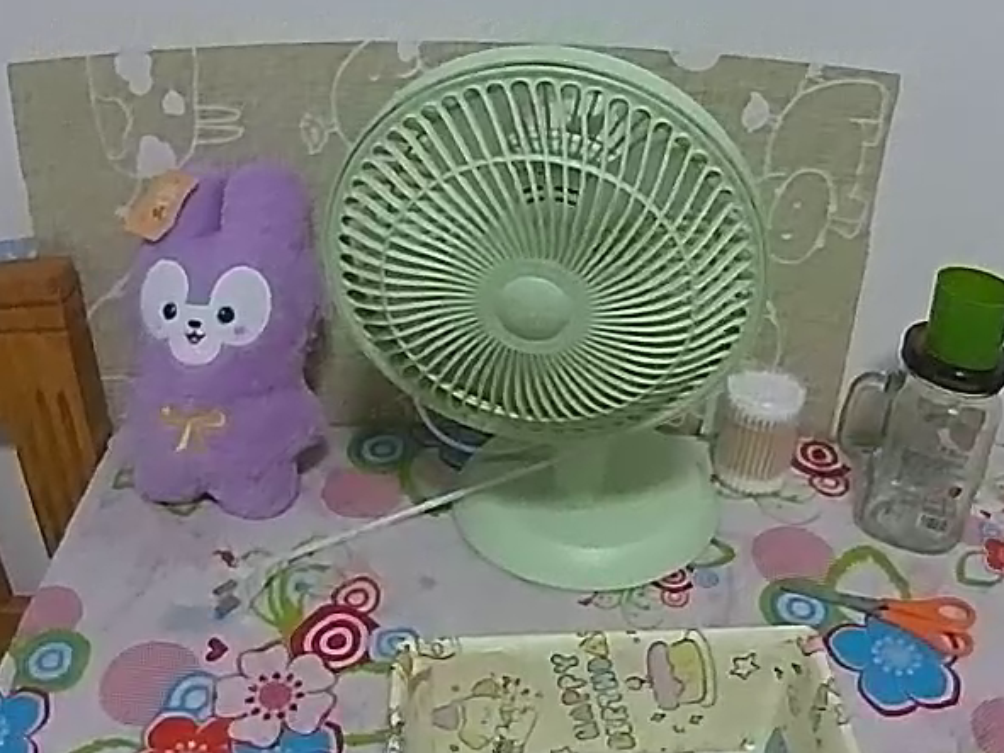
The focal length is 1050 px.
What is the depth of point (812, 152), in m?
0.67
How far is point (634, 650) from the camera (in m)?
0.48
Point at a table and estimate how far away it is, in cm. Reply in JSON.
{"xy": [192, 653], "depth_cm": 58.4}
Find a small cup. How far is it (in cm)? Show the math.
Position in the image: (758, 432)
Edge pixels: (746, 493), (767, 369)
Apparent size = sqrt((767 - 746)^2 + (493 - 369)^2) = 126 px
True size ≈ 8.9 cm
Depth = focal length * true size / apparent size = 1050 * 8.9 / 126 = 74.2 cm
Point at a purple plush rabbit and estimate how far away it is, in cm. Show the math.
Position in the image: (218, 364)
Edge pixels: (218, 505), (237, 166)
Apparent size = sqrt((237 - 218)^2 + (505 - 166)^2) = 340 px
True size ≈ 22.5 cm
Depth = focal length * true size / apparent size = 1050 * 22.5 / 340 = 69.5 cm
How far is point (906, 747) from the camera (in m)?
0.55
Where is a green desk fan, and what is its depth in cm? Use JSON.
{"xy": [551, 313], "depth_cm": 48.4}
